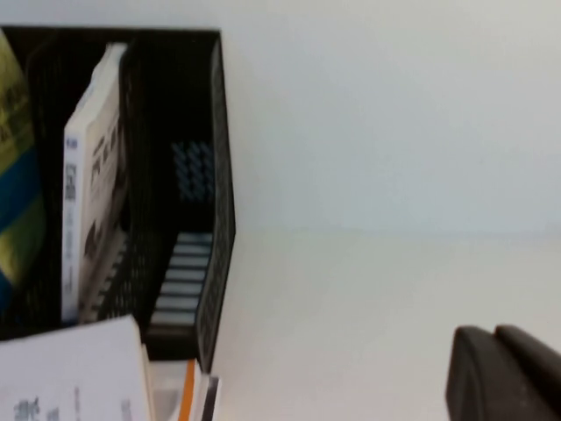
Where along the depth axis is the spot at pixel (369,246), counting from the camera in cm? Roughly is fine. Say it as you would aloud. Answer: sixty-six centimetres
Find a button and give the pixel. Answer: button not found
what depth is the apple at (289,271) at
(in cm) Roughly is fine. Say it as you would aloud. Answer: not in the image
